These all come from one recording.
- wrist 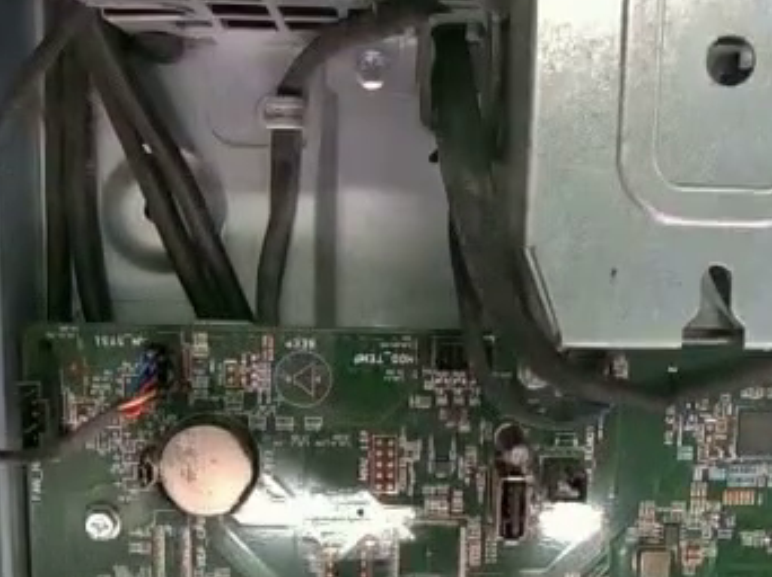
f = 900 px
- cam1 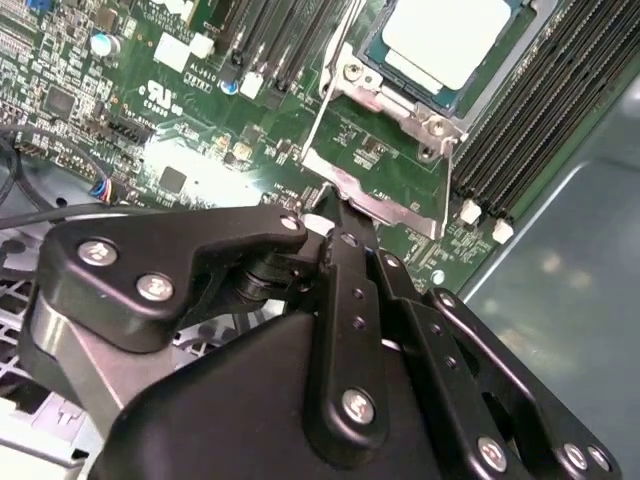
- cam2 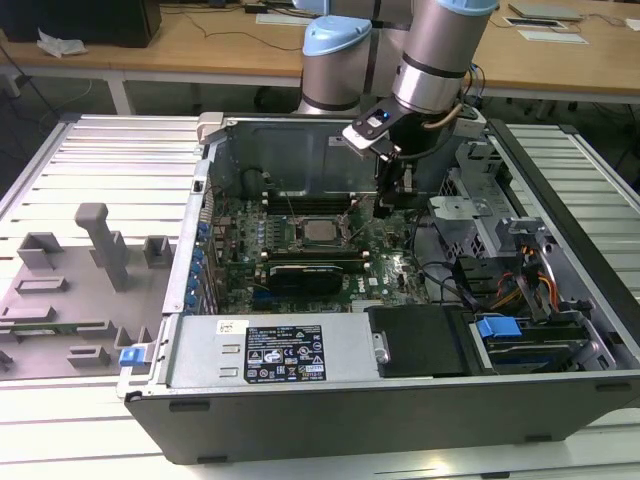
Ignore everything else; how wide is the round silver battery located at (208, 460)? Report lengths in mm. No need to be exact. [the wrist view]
23 mm

